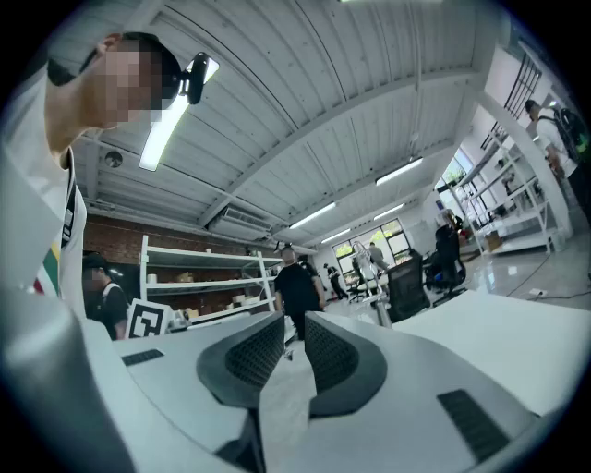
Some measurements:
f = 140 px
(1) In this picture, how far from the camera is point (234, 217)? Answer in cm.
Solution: Point (234, 217) sits about 260.9 centimeters away.
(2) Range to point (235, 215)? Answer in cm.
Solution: The camera is 266.1 centimeters from point (235, 215).
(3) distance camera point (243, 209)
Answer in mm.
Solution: It's about 2778 millimeters away.
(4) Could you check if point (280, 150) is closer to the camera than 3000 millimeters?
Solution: Yes
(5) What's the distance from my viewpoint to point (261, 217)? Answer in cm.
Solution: 330.0 centimeters, roughly.
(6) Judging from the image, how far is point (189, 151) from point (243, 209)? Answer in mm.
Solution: 1510 millimeters
